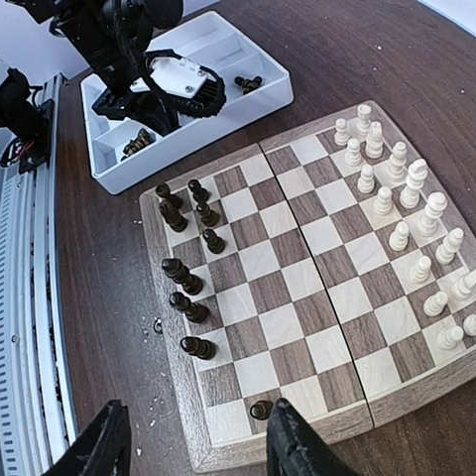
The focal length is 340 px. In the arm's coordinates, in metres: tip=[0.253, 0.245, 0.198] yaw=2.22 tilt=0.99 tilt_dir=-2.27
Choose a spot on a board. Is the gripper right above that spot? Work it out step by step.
Board: pixel (319, 324)
Where the gripper would land: (272, 413)
Error right in the image ~ 0.045 m
Error up in the image ~ 0.064 m
Image right, in the arm's axes = (cos(yaw), sin(yaw)) = (cos(2.22), sin(2.22)) = (-0.605, 0.797)
Image up, in the arm's axes = (-sin(yaw), cos(yaw)) = (-0.797, -0.605)
Move = error right * image right + error up * image up = 0.045 * (-0.605, 0.797) + 0.064 * (-0.797, -0.605) = (-0.078, -0.003) m
Target = tip + move = (0.253, 0.245) + (-0.078, -0.003) = (0.175, 0.242) m
Distance to move = sqrt((-0.078)**2 + (-0.003)**2) = 0.078 m
Lined up (within 0.02 m)? 0.078 >= 0.02, so no
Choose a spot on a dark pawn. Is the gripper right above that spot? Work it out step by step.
Dark pawn: pixel (198, 347)
Where the gripper would land: (272, 413)
Error right in the image ~ -0.045 m
Error up in the image ~ 0.052 m
Image right, in the arm's axes = (cos(yaw), sin(yaw)) = (cos(2.22), sin(2.22)) = (-0.605, 0.797)
Image up, in the arm's axes = (-sin(yaw), cos(yaw)) = (-0.797, -0.605)
Move = error right * image right + error up * image up = -0.045 * (-0.605, 0.797) + 0.052 * (-0.797, -0.605) = (-0.014, -0.067) m
Target = tip + move = (0.253, 0.245) + (-0.014, -0.067) = (0.239, 0.178) m
Distance to move = sqrt((-0.014)**2 + (-0.067)**2) = 0.068 m
Lined up (within 0.02 m)? 0.068 >= 0.02, so no
